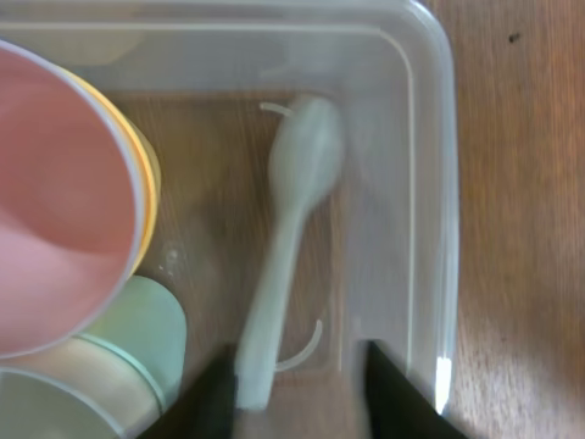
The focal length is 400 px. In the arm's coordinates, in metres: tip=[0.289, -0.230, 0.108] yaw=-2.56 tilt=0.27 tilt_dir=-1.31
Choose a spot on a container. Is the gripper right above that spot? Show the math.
Container: pixel (360, 53)
Going straight down, the gripper lands at: (282, 239)
Gap right in the picture ≈ 0.039 m
Gap up in the picture ≈ 0.095 m
Picture right, in the arm's axes = (cos(yaw), sin(yaw)) = (cos(-2.56), sin(-2.56)) = (-0.836, -0.549)
Picture up, in the arm's axes = (-sin(yaw), cos(yaw)) = (0.549, -0.836)
Move = gap right × picture right + gap up × picture up = 0.039 × (-0.836, -0.549) + 0.095 × (0.549, -0.836) = (0.020, -0.101) m
Target = tip + move = (0.289, -0.230) + (0.020, -0.101) = (0.309, -0.331) m
Length of the move = √(0.020² + (-0.101)²) = 0.103 m
Lined up (within 0.02 m)? 0.103 ≥ 0.02, so no
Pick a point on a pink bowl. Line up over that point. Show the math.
Pink bowl: pixel (7, 299)
Going straight down, the gripper lands at: (282, 239)
Gap right in the picture ≈ -0.076 m
Gap up in the picture ≈ 0.009 m, ignoring height (the point only appears below the landing spot because of the viewpoint)
Picture right, in the arm's axes = (cos(yaw), sin(yaw)) = (cos(-2.56), sin(-2.56)) = (-0.836, -0.549)
Picture up, in the arm's axes = (-sin(yaw), cos(yaw)) = (0.549, -0.836)
Move = gap right × picture right + gap up × picture up = -0.076 × (-0.836, -0.549) + 0.009 × (0.549, -0.836) = (0.068, 0.034) m
Target = tip + move = (0.289, -0.230) + (0.068, 0.034) = (0.357, -0.196) m
Length of the move = √(0.068² + 0.034²) = 0.076 m
Lined up before moving (within 0.02 m)? 0.076 ≥ 0.02, so no
